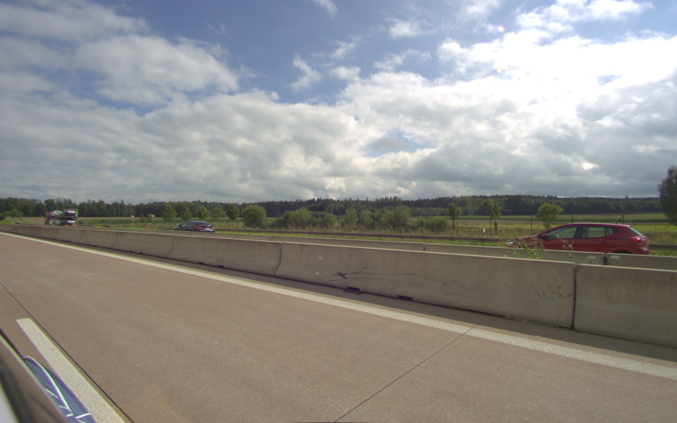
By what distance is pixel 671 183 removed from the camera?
167 ft

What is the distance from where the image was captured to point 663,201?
171 feet

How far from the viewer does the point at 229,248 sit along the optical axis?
9.99 metres

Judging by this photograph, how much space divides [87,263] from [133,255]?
2489mm

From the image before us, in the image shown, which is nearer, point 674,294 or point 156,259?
point 674,294

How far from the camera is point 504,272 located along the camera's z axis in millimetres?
5167

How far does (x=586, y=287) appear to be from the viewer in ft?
14.7

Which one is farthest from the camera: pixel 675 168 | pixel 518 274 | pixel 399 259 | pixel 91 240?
pixel 675 168

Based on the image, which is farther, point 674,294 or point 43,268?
point 43,268

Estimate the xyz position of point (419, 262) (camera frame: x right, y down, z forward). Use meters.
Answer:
(1.49, 0.87, 6.07)

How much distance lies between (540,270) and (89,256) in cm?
1535

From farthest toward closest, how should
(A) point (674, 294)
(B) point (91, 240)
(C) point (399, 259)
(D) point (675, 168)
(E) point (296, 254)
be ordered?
1. (D) point (675, 168)
2. (B) point (91, 240)
3. (E) point (296, 254)
4. (C) point (399, 259)
5. (A) point (674, 294)

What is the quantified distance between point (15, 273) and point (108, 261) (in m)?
2.64

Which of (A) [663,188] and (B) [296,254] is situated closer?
(B) [296,254]

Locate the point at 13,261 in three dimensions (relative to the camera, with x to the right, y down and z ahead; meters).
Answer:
(-11.37, 1.76, 12.52)

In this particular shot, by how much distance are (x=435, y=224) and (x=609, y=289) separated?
2838 inches

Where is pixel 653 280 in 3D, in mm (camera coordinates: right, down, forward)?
(3727, 787, 4094)

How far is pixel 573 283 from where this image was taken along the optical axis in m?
4.58

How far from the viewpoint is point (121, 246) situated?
1575 cm

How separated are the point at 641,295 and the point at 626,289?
0.14 metres

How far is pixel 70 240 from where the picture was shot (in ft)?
71.2

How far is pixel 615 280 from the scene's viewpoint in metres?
4.31

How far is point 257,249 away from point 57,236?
2305 cm
